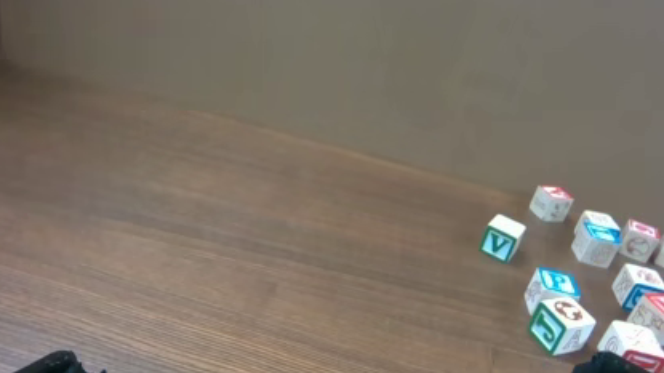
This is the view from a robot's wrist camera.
- the cat cube at <564, 322> width across (cm): 4
- the football cube at <660, 314> depth (cm): 41
- Distance (the football cube at <660, 314>, the cat cube at <564, 322>) (cm): 10
